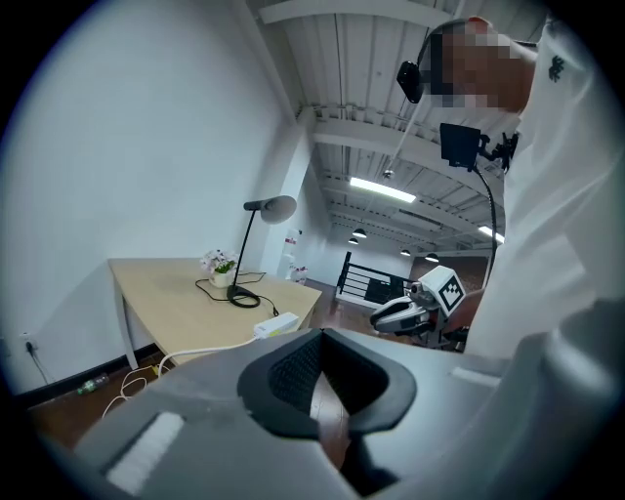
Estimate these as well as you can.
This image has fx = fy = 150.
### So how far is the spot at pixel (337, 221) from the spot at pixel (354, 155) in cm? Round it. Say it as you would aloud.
Two hundred thirty-one centimetres.

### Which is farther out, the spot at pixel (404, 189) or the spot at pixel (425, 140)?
The spot at pixel (404, 189).

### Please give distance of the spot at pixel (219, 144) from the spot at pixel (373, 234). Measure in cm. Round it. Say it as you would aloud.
Four hundred thirty-three centimetres.

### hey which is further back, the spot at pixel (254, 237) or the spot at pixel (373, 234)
The spot at pixel (373, 234).

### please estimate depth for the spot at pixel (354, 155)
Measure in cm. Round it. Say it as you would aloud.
Two hundred thirty-four centimetres.

